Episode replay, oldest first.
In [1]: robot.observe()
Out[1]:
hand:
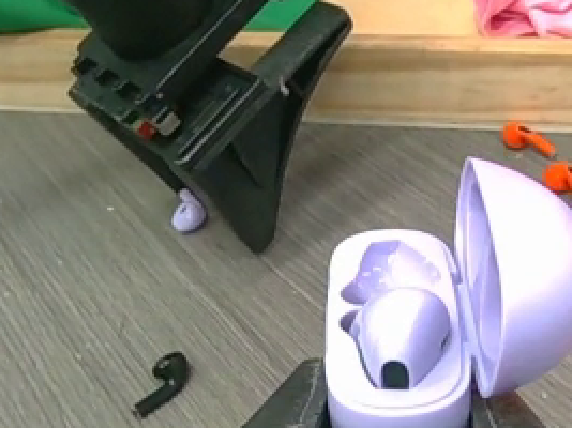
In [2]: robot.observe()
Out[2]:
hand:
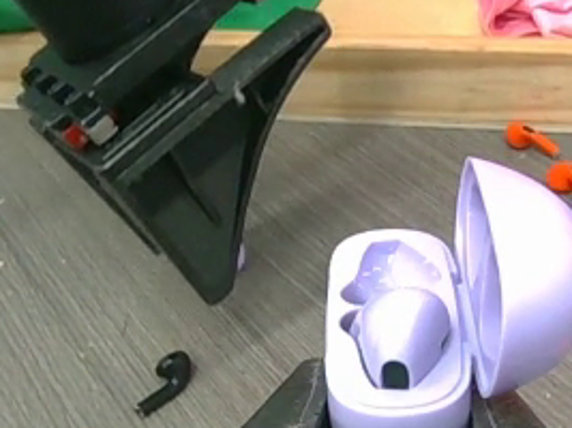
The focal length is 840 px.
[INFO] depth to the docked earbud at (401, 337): 112 mm.
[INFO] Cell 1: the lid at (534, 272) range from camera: 106 mm.
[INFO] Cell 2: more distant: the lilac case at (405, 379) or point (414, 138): Point (414, 138).
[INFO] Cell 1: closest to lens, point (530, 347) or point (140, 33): Point (530, 347).
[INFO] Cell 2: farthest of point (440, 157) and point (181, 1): Point (440, 157).
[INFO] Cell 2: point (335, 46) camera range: 477 mm.
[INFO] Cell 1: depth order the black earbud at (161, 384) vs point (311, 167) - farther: Point (311, 167).
